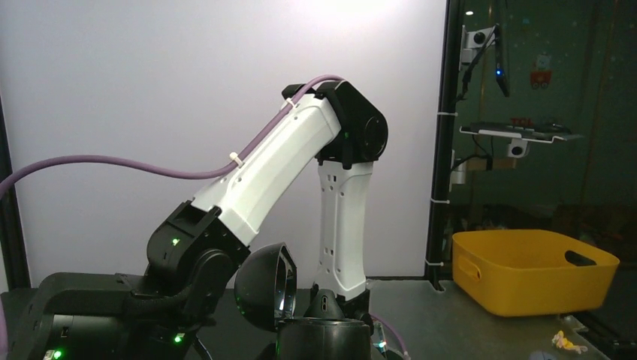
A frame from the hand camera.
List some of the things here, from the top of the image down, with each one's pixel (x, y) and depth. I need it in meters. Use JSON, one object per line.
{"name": "small white camera", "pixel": [517, 148], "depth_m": 0.819}
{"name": "yellow plastic basket", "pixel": [509, 273], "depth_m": 0.636}
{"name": "small yellow toy", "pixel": [559, 340], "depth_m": 0.584}

